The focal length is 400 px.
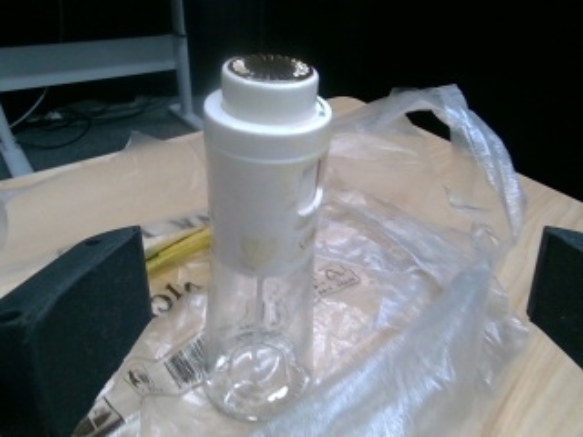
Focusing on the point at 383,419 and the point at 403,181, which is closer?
the point at 383,419

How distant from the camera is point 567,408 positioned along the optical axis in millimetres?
232

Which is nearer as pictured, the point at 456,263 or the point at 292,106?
the point at 292,106

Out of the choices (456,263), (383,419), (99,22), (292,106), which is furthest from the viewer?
(99,22)

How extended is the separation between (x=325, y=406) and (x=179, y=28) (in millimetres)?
1977

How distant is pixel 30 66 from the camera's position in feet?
5.052

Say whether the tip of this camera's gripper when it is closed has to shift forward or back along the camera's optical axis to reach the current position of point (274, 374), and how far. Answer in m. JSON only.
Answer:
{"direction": "forward", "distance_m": 0.096}

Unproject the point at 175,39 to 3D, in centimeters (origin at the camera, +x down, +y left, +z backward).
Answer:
(-84.0, 54.1, -184.4)

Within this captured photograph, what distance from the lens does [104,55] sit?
1.715 meters

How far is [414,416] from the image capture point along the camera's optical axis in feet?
0.583

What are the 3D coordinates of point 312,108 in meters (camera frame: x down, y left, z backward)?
(-0.036, -0.007, -0.130)

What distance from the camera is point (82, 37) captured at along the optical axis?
1.718 m

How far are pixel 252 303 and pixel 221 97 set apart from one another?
0.090m

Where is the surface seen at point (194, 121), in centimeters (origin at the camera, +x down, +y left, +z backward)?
(-50.1, 49.9, -203.0)

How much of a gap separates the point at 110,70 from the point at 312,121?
1.910m

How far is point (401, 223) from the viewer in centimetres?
34.6

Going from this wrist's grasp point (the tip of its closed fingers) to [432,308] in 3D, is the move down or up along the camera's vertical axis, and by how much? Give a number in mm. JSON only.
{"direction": "down", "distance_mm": 39}

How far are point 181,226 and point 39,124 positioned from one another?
194.9 cm

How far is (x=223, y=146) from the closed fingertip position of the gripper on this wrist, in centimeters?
4.8

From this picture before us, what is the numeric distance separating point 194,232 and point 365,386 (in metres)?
0.174

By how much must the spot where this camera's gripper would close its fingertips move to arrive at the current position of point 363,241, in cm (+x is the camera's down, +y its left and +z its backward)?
(1.3, -4.8, -21.8)

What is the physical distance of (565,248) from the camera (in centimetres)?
8.0

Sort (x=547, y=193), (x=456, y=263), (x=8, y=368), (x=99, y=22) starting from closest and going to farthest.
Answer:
(x=8, y=368)
(x=456, y=263)
(x=547, y=193)
(x=99, y=22)

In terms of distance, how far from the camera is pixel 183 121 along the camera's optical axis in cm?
204.3

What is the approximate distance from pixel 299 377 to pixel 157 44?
1975 millimetres

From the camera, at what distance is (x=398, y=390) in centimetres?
16.9

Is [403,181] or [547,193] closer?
[403,181]
